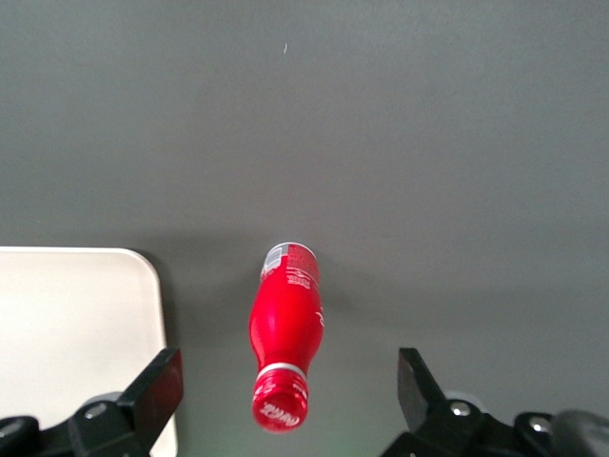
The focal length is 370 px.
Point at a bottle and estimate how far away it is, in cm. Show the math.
Location: (286, 319)
Edges: (250, 337), (321, 337)
Size in pixels = 321 - 250 = 71 px
Real size ≈ 4.5 cm
Distance from the camera = focal length * real size / size in pixels = 370 * 4.5 / 71 = 23.5 cm
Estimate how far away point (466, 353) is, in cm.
38.5
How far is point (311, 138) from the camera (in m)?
0.320
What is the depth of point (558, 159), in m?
0.333
